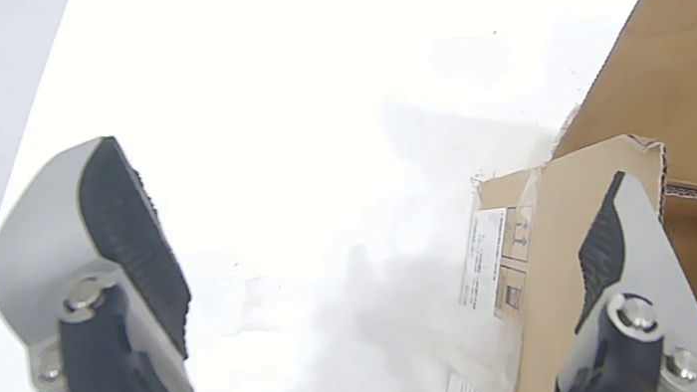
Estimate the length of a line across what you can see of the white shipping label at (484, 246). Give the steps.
Real span: about 8.0 cm
Opposite edges: (476, 309), (489, 209)
Span in pixels = sqrt((489 - 476)^2 + (309 - 209)^2) = 101 px
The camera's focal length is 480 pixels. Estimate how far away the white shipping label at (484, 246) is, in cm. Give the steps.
Depth = focal length * real span / span in pixels = 480 * 8.0 / 101 = 38.0 cm
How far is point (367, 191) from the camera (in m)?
0.418
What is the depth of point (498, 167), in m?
0.425
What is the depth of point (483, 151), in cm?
42.6
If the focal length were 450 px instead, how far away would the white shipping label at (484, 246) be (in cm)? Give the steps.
Depth = focal length * real span / span in pixels = 450 * 8.0 / 101 = 35.6 cm
